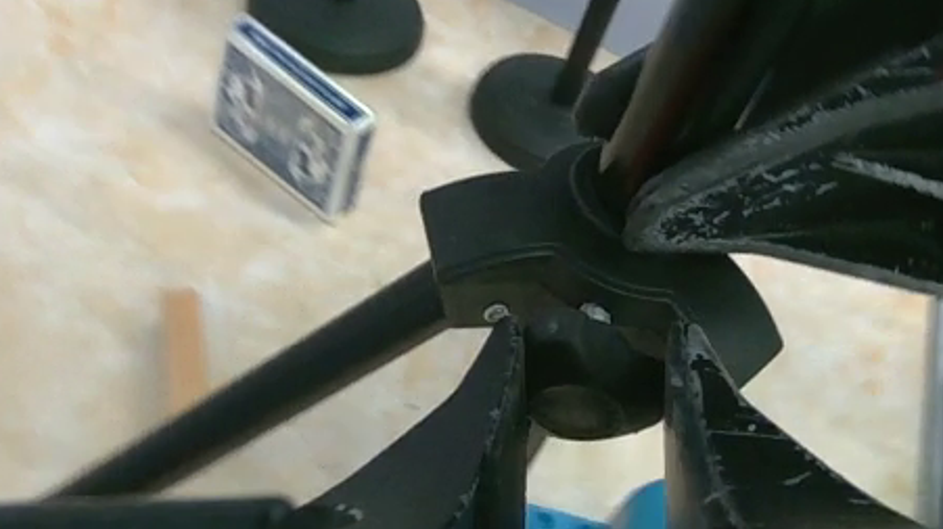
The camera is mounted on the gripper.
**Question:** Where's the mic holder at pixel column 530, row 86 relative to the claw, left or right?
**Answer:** Pretty sure it's left.

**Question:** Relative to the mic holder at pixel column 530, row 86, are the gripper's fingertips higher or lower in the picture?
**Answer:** In the picture, the gripper's fingertips appear lower than the mic holder at pixel column 530, row 86.

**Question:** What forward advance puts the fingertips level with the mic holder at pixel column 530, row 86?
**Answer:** I'd say 357 millimeters.

